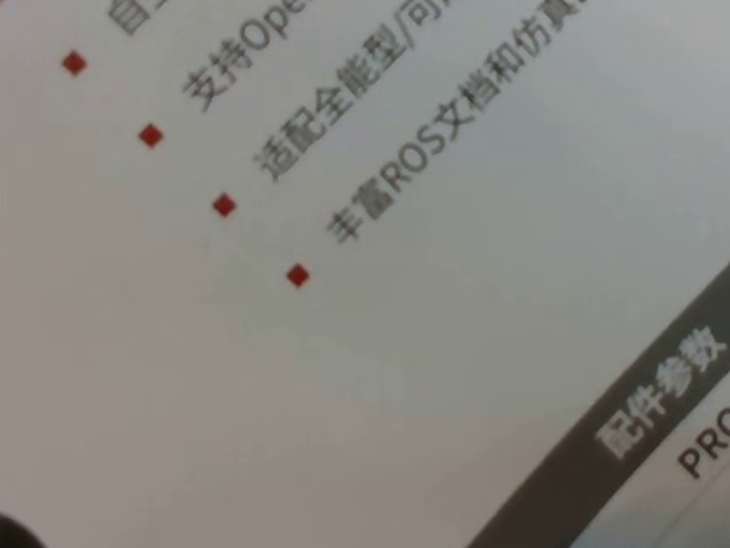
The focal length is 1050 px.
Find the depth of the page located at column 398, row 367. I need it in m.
0.121 m.

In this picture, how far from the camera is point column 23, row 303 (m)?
0.117 m.

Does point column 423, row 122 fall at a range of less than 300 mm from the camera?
Yes.

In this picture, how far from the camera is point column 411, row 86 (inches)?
4.8 in.

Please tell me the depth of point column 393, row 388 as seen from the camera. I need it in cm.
12.1 cm.

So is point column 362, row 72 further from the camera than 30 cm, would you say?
No.

